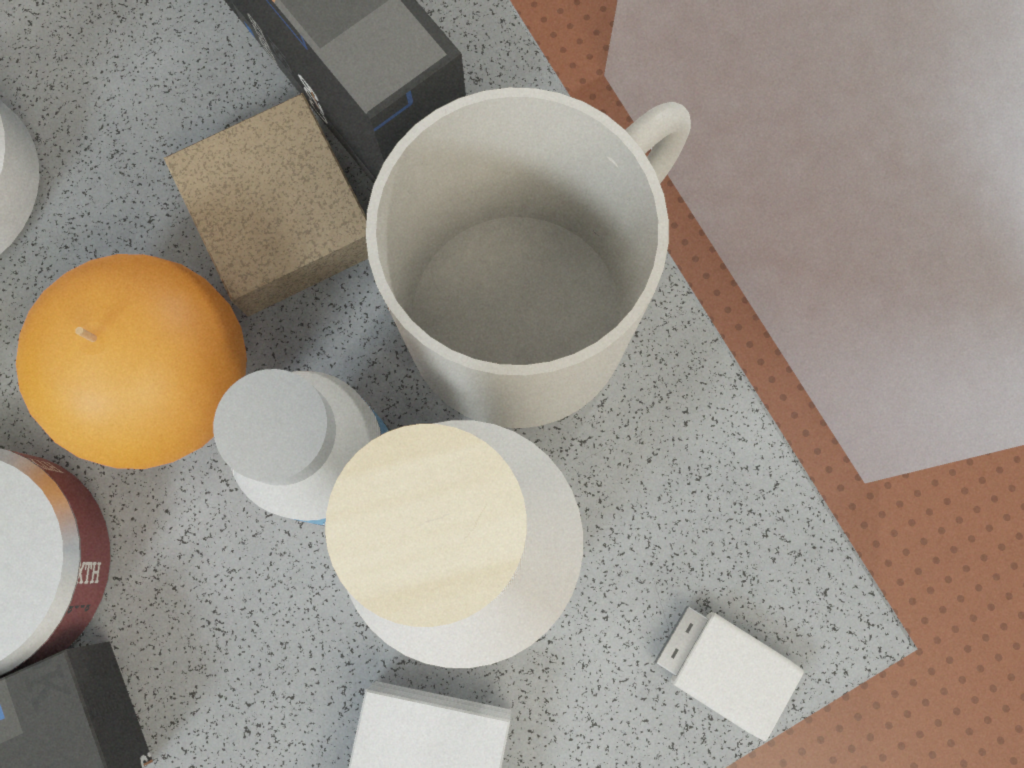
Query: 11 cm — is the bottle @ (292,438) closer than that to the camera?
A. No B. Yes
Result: A
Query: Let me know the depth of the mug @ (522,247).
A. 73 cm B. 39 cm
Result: B
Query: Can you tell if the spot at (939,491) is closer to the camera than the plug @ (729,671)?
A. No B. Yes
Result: A
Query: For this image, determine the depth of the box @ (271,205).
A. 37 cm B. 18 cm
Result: A
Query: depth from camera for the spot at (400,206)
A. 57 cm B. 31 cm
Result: B
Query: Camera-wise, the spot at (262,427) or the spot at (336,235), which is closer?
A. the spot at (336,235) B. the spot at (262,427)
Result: B
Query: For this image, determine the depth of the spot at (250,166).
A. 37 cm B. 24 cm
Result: A
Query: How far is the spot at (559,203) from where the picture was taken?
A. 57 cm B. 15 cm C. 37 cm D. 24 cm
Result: C
